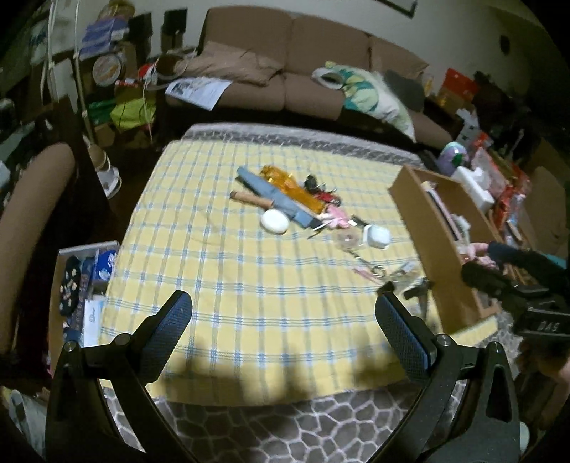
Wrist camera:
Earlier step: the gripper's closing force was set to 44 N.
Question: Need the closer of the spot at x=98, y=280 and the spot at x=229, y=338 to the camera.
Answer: That would be the spot at x=229, y=338.

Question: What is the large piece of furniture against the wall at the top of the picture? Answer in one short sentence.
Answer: It is a brown sofa.

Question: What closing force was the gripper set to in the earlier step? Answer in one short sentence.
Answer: The closing force was set to 44 N.

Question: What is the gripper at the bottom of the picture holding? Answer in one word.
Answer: Nothing

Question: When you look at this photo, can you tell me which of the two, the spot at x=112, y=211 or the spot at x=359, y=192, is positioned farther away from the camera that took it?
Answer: the spot at x=112, y=211

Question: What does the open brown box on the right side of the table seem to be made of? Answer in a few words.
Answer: Brown cardboard

